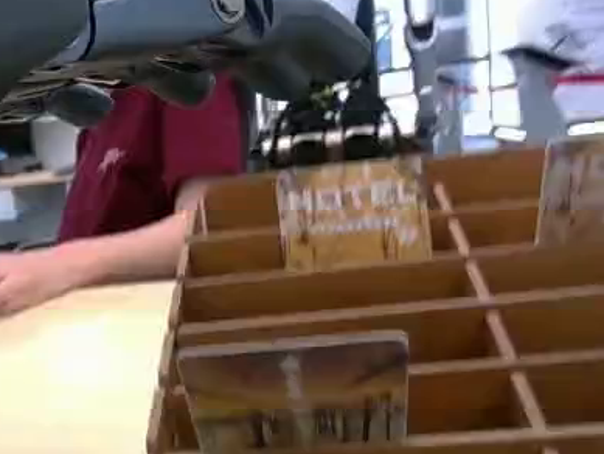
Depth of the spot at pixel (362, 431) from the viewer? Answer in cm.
~15.6 cm
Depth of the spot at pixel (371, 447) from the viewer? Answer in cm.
~15.5 cm
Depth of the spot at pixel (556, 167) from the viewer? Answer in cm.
~20.7 cm
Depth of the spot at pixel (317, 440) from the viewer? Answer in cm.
~15.6 cm
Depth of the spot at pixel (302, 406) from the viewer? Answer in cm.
~15.1 cm
